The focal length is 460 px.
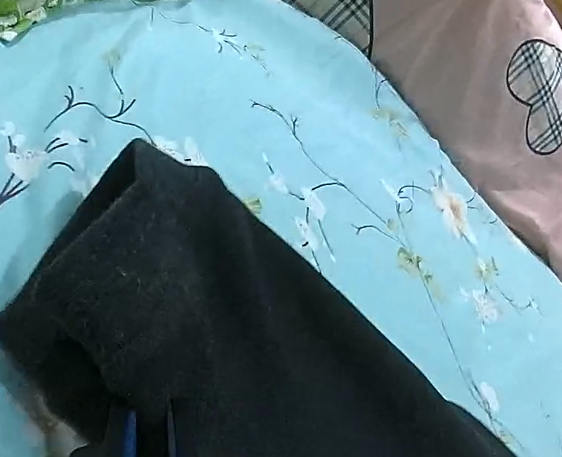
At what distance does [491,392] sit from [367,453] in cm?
29.6

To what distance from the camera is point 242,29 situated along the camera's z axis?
52.4 cm

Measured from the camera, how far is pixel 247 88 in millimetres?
432

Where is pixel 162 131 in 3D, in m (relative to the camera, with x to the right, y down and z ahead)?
(-0.076, -0.066, 0.294)

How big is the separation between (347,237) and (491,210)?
0.504m

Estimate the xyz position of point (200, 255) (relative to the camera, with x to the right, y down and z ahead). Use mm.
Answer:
(-30, 10, 168)

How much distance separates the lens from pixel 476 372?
1.363 ft

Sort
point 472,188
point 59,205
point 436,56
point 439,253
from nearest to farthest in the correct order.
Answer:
point 59,205 → point 439,253 → point 436,56 → point 472,188

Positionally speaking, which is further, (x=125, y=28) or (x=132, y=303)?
(x=125, y=28)

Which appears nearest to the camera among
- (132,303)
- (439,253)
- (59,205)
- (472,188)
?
(132,303)

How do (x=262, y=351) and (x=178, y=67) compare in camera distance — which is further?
(x=178, y=67)

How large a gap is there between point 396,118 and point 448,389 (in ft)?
1.337

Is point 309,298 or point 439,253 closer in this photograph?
point 309,298

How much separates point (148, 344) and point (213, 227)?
6.4cm

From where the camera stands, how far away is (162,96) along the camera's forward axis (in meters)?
0.323

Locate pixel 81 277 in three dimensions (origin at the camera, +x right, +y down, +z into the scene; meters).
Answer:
(-0.059, 0.014, 0.125)

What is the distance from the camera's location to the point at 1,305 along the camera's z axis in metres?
0.148

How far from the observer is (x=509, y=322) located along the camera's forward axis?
0.548 meters

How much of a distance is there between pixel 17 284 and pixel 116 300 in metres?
0.064

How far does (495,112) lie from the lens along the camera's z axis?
0.688m

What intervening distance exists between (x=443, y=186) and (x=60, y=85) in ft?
1.788

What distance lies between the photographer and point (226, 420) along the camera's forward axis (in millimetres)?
147

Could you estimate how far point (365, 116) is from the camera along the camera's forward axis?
23.39 inches
